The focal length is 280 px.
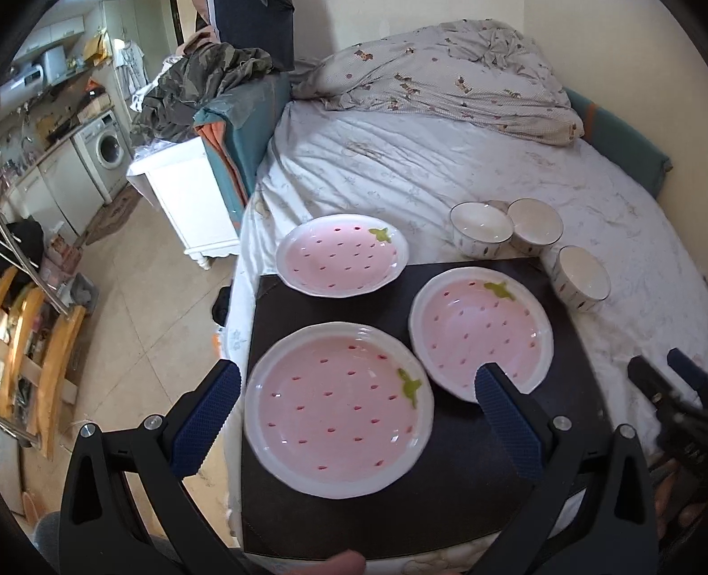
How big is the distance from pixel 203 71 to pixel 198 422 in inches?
32.25

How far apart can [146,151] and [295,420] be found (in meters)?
0.867

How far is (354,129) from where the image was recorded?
767mm

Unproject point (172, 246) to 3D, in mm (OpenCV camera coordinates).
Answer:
(-927, -206, 1174)

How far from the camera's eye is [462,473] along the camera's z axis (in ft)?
0.755

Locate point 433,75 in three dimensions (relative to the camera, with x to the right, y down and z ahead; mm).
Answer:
(302, -811, 796)

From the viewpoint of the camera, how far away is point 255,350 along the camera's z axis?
334mm

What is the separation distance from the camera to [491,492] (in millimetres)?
209

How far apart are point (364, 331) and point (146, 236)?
62.94 inches

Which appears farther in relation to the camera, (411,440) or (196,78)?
(196,78)

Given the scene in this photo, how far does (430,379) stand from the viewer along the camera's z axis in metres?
0.295

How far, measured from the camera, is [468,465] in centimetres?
23.4

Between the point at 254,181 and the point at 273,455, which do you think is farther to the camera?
the point at 254,181

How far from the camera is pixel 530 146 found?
0.705 meters

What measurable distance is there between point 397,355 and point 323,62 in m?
1.259

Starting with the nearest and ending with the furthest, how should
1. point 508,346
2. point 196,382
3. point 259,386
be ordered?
point 259,386 → point 508,346 → point 196,382

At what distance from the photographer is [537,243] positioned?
0.378 meters

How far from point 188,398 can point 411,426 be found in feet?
0.767

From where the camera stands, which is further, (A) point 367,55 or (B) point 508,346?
(A) point 367,55

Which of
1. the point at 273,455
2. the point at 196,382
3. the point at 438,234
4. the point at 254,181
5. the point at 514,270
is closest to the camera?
the point at 273,455

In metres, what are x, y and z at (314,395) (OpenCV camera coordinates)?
(-0.045, 0.120, 0.289)

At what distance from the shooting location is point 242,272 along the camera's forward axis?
1.368 feet

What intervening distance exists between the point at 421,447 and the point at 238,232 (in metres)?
0.603
